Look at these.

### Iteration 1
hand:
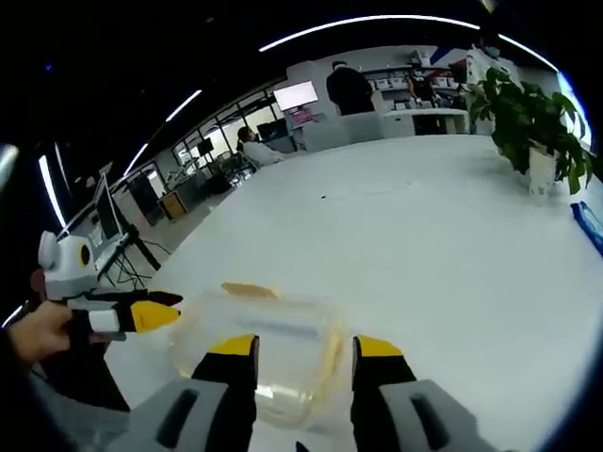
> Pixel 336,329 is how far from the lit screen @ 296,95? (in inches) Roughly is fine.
About 120 inches
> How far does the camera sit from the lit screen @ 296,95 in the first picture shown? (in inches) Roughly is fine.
About 90 inches

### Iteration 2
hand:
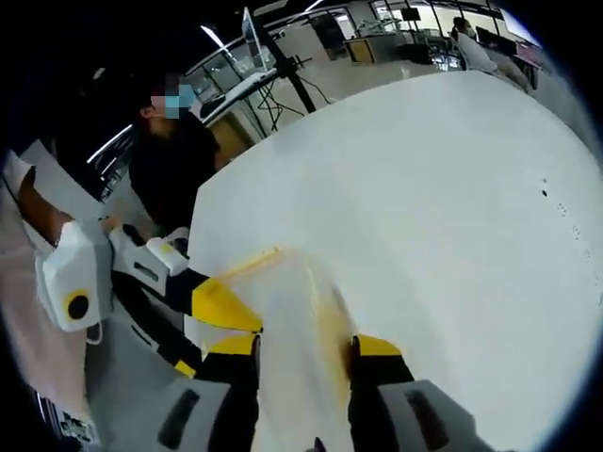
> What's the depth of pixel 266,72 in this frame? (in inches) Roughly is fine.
About 16 inches

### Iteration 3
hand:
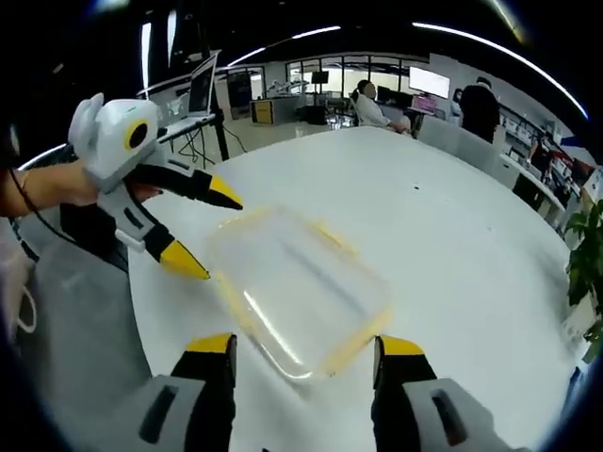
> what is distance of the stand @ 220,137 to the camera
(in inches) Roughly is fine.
About 29 inches
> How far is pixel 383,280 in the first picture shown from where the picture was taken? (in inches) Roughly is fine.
About 9 inches
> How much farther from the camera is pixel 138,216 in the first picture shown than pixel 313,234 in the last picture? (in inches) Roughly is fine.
153 inches
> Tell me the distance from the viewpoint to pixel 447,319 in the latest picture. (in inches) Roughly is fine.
About 7 inches
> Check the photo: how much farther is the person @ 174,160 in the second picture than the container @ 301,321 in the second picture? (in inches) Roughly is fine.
About 15 inches
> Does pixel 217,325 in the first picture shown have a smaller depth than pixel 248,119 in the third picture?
Yep
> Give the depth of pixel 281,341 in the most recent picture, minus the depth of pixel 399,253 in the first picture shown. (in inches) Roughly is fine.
-3 inches
